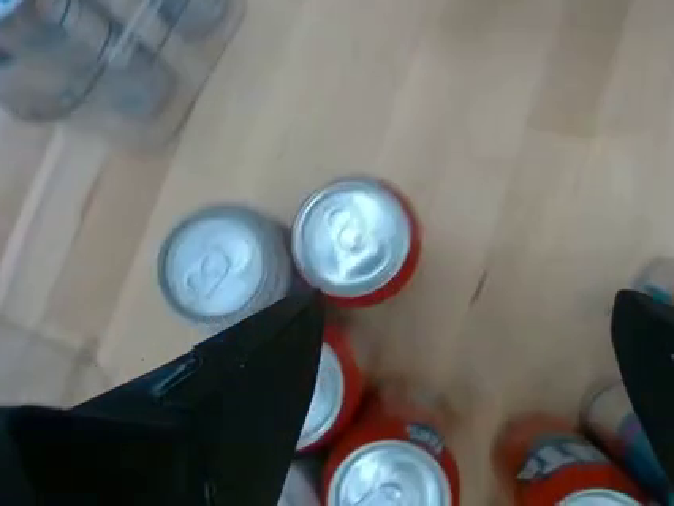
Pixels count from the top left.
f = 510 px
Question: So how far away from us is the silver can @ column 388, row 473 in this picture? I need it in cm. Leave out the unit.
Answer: 22.1

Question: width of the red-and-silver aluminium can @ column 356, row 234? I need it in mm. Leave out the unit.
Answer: 60

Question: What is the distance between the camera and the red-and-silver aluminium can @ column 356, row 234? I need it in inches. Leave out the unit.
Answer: 9.3

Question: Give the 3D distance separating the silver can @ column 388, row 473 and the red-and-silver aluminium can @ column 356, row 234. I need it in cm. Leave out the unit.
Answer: 10.6

